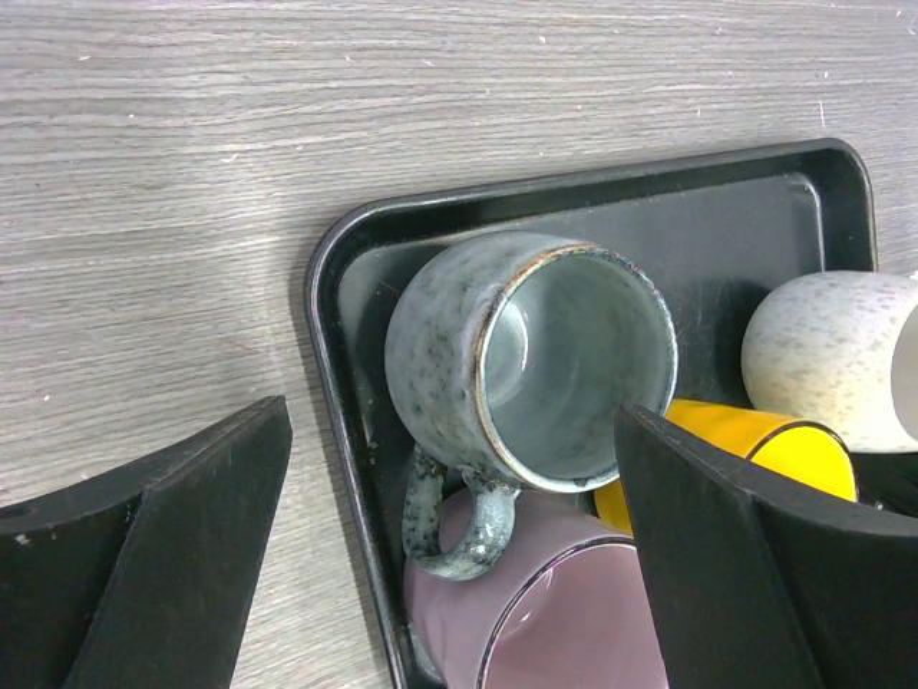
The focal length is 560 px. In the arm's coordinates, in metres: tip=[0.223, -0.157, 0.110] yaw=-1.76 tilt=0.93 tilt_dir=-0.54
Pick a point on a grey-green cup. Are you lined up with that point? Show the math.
Grey-green cup: at (531, 359)
Where the gripper would land if lowered vertically: (391, 391)
Error right in the image ≈ 0.077 m
Error up in the image ≈ 0.009 m
Image right, in the arm's axes = (cos(yaw), sin(yaw)) = (cos(-1.76), sin(-1.76)) = (-0.188, -0.982)
Image up, in the arm's axes = (-sin(yaw), cos(yaw)) = (0.982, -0.188)
Move = error right × image right + error up × image up = 0.077 × (-0.188, -0.982) + 0.009 × (0.982, -0.188) = (-0.006, -0.077) m
New position = tip + move = (0.223, -0.157) + (-0.006, -0.077) = (0.217, -0.234) m
Length of the move = √((-0.006)² + (-0.077)²) = 0.077 m
Lined up (within 0.02 m)? 0.077 ≥ 0.02, so no
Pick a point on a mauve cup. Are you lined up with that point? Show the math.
Mauve cup: at (573, 617)
Where the gripper would land if lowered vertically: (391, 391)
Error right in the image ≈ 0.083 m
Error up in the image ≈ -0.100 m
Image right, in the arm's axes = (cos(yaw), sin(yaw)) = (cos(-1.76), sin(-1.76)) = (-0.188, -0.982)
Image up, in the arm's axes = (-sin(yaw), cos(yaw)) = (0.982, -0.188)
Move = error right × image right + error up × image up = 0.083 × (-0.188, -0.982) + (-0.100) × (0.982, -0.188) = (-0.114, -0.063) m
New position = tip + move = (0.223, -0.157) + (-0.114, -0.063) = (0.109, -0.220) m
Length of the move = √((-0.114)² + (-0.063)²) = 0.130 m
Lined up (within 0.02 m)? 0.130 ≥ 0.02, so no
